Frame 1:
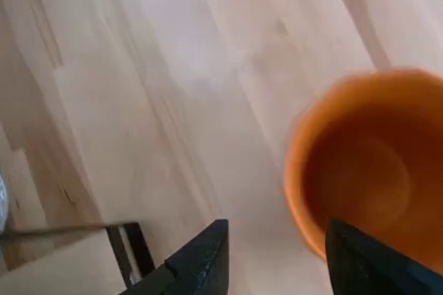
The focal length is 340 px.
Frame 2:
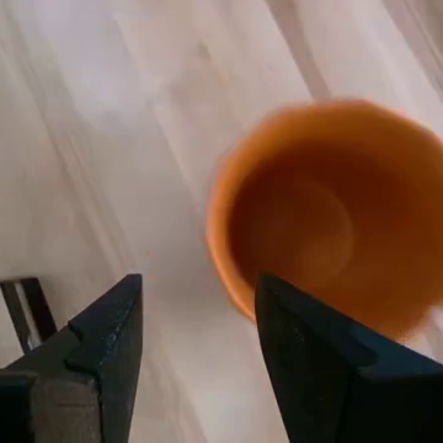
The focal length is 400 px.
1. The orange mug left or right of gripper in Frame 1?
right
